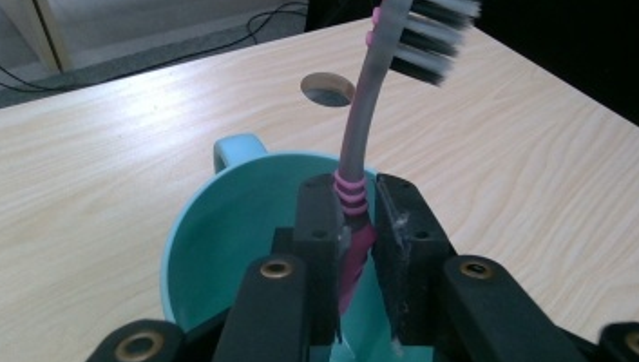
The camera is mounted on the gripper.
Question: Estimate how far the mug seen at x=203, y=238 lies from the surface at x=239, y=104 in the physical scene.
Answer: Straight line: 20 centimeters.

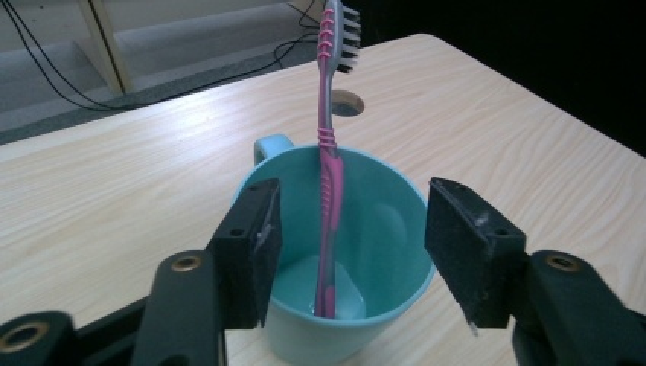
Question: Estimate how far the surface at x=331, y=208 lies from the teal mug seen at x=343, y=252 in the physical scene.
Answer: Straight line: 6 centimeters.

